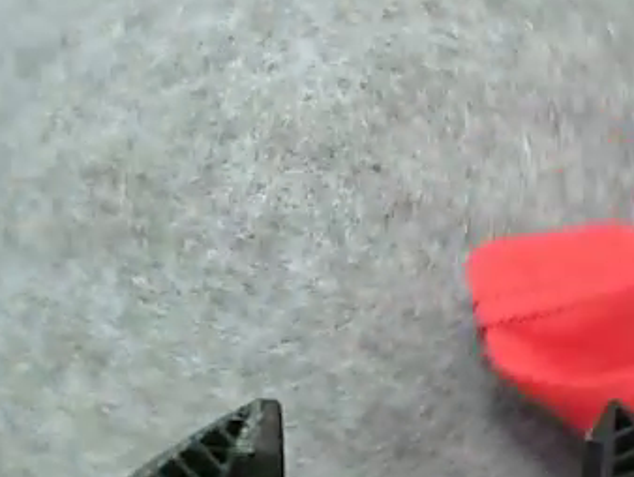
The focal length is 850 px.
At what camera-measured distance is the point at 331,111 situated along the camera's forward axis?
7.84 inches

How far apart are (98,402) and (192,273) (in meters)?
0.034

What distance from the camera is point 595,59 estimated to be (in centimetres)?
21.3

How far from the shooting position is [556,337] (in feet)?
0.583

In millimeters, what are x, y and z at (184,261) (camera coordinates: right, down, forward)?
(-29, 5, 187)

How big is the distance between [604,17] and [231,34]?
0.092 metres

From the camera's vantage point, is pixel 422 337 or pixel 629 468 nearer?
pixel 629 468

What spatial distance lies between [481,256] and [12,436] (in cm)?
10.9

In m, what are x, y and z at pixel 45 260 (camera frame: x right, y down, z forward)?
(-0.057, 0.005, 0.182)

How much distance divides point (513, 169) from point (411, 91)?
30mm

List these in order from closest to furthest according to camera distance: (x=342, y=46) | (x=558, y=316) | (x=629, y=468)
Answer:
1. (x=629, y=468)
2. (x=558, y=316)
3. (x=342, y=46)

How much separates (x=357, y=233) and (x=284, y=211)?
0.017 meters

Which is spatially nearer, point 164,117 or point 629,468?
point 629,468

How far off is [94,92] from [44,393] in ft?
0.218

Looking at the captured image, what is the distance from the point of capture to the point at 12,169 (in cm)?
18.5

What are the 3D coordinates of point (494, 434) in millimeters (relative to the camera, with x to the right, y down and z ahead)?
(39, 44, 189)

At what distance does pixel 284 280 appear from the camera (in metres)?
0.189

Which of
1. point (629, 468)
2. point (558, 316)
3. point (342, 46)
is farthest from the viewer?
point (342, 46)

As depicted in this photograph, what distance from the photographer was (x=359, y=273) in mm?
192

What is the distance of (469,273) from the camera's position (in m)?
0.195

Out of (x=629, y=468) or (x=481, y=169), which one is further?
(x=481, y=169)

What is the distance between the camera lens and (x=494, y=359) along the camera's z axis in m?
0.184

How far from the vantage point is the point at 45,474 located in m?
0.172
